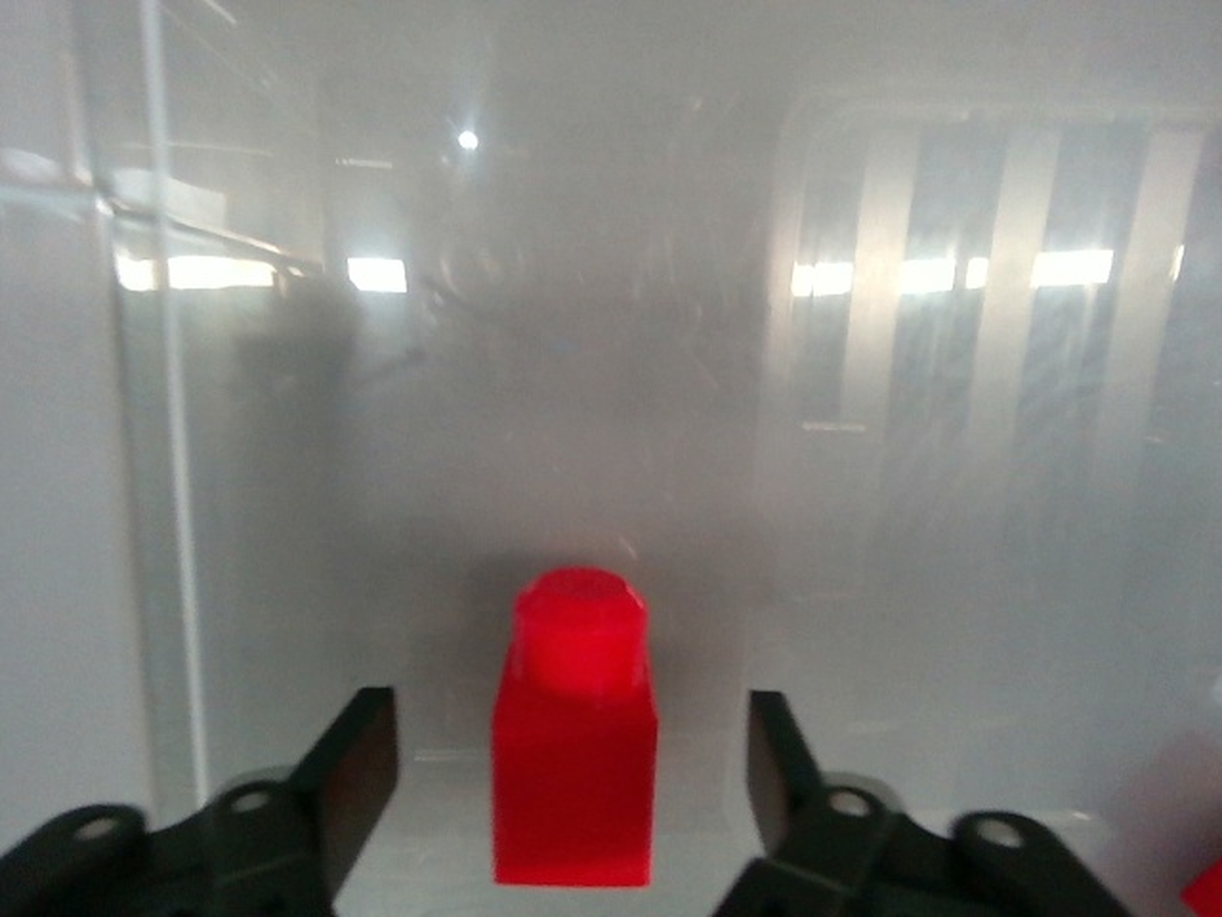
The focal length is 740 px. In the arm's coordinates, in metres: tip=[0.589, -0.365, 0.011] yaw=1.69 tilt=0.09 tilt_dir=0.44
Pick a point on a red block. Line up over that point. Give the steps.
Red block: pixel (575, 805)
Going straight down, the gripper lands at: (570, 746)
Error right in the picture ≈ 0.002 m
Error up in the picture ≈ 0.006 m, after correcting for the viewing angle (in raw pixels, the point is below the landing spot)
Picture right, in the arm's axes = (cos(yaw), sin(yaw)) = (cos(1.69), sin(1.69)) = (-0.119, 0.993)
Picture up, in the arm's axes = (-sin(yaw), cos(yaw)) = (-0.993, -0.119)
Move = error right × picture right + error up × picture up = 0.002 × (-0.119, 0.993) + 0.006 × (-0.993, -0.119) = (-0.006, 0.001) m
Goal = tip + move = (0.589, -0.365) + (-0.006, 0.001) = (0.583, -0.364) m
Distance to move = √((-0.006)² + 0.001²) = 0.006 m
Already lined up (within 0.02 m)? 0.006 < 0.02, so yes
